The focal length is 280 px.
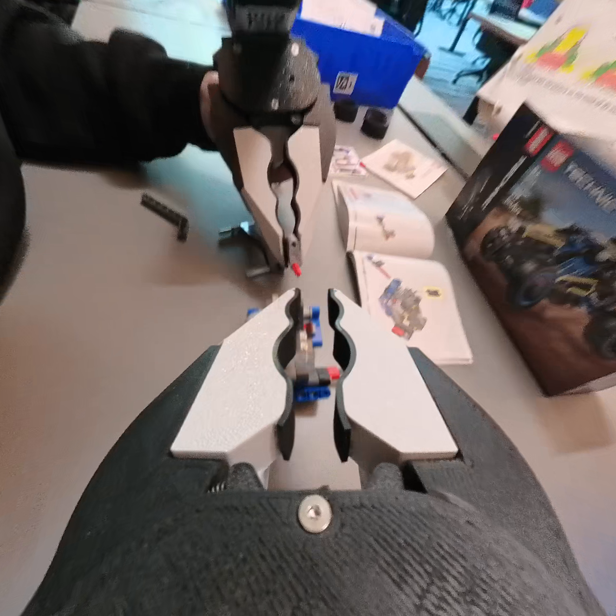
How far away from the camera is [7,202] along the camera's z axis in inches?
8.30

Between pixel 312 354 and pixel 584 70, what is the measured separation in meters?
0.460

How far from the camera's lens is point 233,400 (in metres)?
0.075

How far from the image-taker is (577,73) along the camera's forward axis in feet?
1.096

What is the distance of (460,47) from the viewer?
16.051ft

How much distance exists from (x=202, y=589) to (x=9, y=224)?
0.920 feet

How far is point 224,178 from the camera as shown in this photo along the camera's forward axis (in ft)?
1.115

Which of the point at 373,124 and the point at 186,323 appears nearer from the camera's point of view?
the point at 186,323

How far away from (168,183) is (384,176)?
29.5cm

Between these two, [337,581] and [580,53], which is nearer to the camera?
[337,581]

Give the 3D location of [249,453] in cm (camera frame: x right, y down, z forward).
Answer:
(-1.4, 3.4, 6.6)

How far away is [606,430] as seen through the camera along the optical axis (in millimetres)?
250

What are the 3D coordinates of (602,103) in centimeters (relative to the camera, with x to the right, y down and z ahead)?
(32.3, -22.4, 31.0)

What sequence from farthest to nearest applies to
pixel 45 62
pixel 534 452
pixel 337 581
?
pixel 45 62 → pixel 534 452 → pixel 337 581

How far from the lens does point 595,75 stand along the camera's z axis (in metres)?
0.321

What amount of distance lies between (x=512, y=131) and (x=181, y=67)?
12.86 inches

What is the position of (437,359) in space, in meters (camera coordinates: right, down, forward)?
(0.118, 0.047, 0.253)

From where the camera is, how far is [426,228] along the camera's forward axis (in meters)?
0.333

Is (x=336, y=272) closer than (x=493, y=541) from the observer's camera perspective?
No

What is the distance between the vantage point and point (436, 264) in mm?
309

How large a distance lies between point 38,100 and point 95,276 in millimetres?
173

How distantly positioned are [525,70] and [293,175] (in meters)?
0.394

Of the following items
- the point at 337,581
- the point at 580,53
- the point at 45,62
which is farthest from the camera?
the point at 580,53
